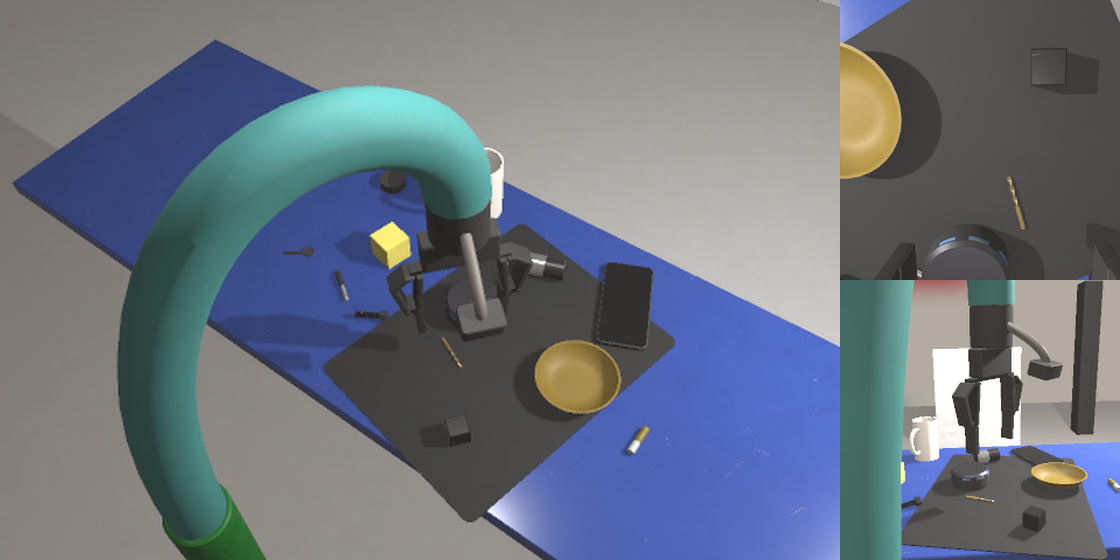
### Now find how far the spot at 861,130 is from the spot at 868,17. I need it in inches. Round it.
roughly 4 in

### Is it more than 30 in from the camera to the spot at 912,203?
no

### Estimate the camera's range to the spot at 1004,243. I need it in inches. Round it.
roughly 11 in

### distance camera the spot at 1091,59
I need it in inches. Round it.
roughly 9 in

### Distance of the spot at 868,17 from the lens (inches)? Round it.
roughly 9 in

